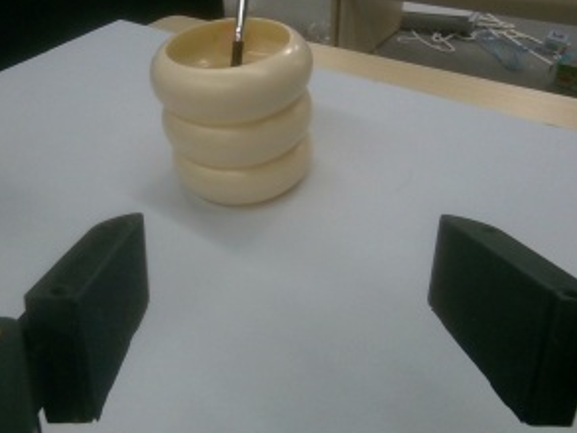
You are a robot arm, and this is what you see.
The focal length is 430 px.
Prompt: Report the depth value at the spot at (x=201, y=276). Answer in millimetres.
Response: ~257 millimetres.

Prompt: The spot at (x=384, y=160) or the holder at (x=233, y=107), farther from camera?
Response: The spot at (x=384, y=160).

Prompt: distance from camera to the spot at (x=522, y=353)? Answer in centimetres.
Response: ~7.8 centimetres.

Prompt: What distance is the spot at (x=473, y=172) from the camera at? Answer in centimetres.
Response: ~32.3 centimetres.

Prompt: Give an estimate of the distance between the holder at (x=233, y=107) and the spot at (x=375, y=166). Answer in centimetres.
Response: ~13.4 centimetres.

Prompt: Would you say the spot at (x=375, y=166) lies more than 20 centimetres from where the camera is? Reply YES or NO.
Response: YES.

